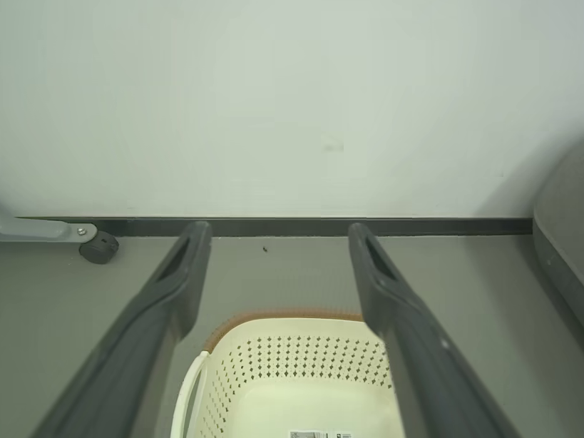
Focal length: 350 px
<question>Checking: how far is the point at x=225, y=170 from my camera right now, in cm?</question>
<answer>59.2</answer>
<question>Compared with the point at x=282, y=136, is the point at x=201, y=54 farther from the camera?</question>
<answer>no</answer>
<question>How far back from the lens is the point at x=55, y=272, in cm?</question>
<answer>60.0</answer>
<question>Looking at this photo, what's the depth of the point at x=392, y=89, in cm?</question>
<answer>51.9</answer>
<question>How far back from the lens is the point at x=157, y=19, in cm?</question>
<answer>43.0</answer>
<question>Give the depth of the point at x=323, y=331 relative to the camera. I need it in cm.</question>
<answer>43.5</answer>
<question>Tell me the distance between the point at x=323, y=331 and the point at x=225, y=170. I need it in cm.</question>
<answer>31.5</answer>
